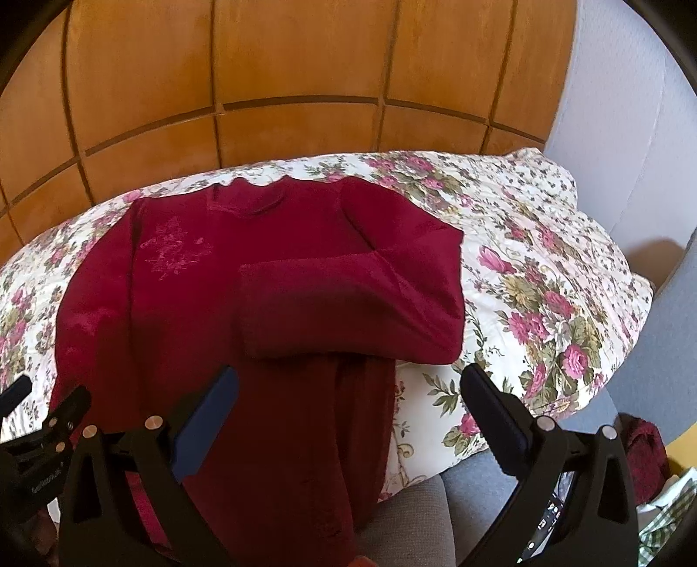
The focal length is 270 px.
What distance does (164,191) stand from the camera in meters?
0.443

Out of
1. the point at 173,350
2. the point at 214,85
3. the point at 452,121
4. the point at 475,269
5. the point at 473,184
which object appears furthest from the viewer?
the point at 452,121

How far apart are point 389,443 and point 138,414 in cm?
22.6

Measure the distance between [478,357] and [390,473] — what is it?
0.492 feet

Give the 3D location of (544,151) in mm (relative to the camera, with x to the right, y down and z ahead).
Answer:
(832, -593, 792)

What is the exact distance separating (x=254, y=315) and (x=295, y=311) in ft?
0.119

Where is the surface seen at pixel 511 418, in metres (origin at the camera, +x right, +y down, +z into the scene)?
(0.054, 0.042, 0.070)

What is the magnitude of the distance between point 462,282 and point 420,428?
0.193 meters

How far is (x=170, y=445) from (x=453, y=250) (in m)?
0.261

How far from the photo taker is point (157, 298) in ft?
0.838

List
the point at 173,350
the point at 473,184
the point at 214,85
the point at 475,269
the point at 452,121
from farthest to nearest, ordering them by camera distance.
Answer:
the point at 452,121, the point at 473,184, the point at 214,85, the point at 475,269, the point at 173,350

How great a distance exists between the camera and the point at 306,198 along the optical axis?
1.267 feet

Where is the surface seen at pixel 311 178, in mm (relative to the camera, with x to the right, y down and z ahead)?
(-68, -211, 468)

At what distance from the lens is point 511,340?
0.275 metres

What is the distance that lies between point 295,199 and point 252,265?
174mm

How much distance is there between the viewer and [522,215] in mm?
492

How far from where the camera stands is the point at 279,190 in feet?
1.291

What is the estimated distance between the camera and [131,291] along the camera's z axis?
256 millimetres

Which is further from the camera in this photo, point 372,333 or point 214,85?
point 214,85

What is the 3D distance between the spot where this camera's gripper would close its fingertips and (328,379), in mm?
90

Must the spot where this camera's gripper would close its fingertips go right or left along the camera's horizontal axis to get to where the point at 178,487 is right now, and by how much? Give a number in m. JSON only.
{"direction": "left", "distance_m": 0.042}

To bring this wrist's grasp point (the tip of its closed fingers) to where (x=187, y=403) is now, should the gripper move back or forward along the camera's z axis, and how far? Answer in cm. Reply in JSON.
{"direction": "back", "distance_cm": 5.3}

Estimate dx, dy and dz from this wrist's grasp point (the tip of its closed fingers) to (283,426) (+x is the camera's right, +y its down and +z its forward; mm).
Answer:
(-51, 68, 57)

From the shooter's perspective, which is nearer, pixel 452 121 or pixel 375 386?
pixel 375 386

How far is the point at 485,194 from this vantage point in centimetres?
54.3

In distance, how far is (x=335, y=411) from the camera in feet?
0.656

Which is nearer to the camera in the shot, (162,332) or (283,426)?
(283,426)
